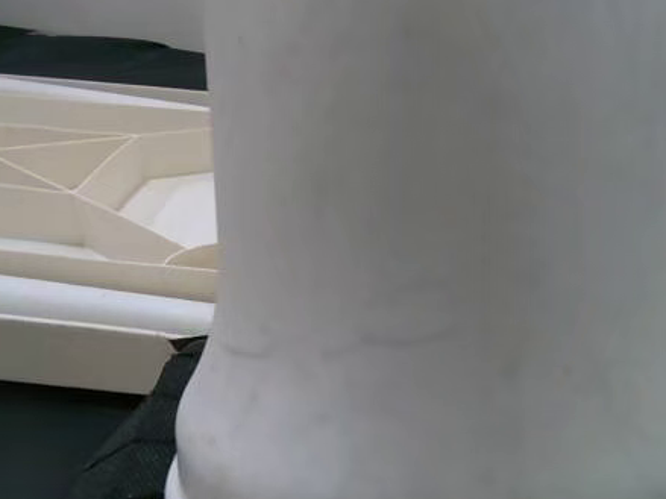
<question>Less than 400 millimeters between the lens and the point at (x=9, y=320)? True or false?</question>
<answer>True.</answer>
<question>What distance is the point at (x=249, y=423) from the camera at? Use a full sentence.</question>
<answer>The z-distance from the camera to the point at (x=249, y=423) is 61 millimeters.</answer>
<question>Where along the depth axis is the point at (x=604, y=140), counting from the camera? Use a full sentence.</question>
<answer>The distance from the camera to the point at (x=604, y=140) is 56 millimeters.</answer>
